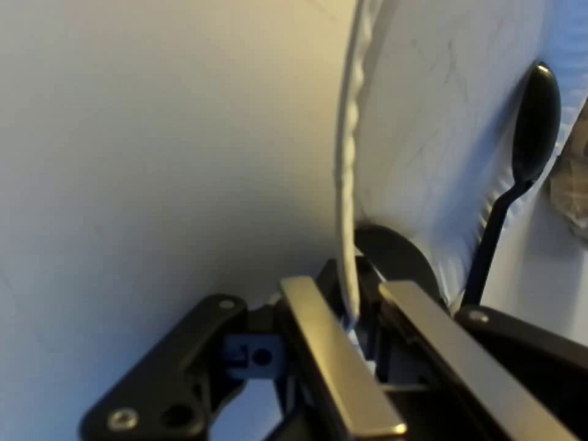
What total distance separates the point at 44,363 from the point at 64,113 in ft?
0.190

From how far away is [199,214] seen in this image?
0.127 meters

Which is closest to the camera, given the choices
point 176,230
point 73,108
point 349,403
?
point 349,403

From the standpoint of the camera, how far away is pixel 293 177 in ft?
0.498

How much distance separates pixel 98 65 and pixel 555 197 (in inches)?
12.60

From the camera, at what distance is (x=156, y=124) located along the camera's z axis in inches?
4.48

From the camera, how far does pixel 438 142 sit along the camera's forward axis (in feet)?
0.600

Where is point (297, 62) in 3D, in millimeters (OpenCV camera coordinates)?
(1, -51, 147)

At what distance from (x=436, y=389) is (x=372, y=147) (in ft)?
0.297

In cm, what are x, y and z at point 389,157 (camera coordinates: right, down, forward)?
(3.5, -2.3, 17.0)

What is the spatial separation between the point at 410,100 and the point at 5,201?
0.434ft

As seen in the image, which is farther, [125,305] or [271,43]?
[271,43]

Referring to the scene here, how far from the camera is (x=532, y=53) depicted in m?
0.191

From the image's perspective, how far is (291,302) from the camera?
0.113 metres

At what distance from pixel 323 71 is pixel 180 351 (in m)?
0.105

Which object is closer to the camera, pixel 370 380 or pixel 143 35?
pixel 370 380

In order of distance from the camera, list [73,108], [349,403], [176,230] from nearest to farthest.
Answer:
[349,403]
[73,108]
[176,230]

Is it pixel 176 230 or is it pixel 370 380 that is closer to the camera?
pixel 370 380

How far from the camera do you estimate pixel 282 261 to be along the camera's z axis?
0.153 meters

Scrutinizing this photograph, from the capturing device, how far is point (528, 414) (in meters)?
0.078

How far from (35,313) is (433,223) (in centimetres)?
15.9

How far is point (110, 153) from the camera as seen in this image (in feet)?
0.349

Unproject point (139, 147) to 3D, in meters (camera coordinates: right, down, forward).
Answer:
(-0.039, -0.019, 0.111)
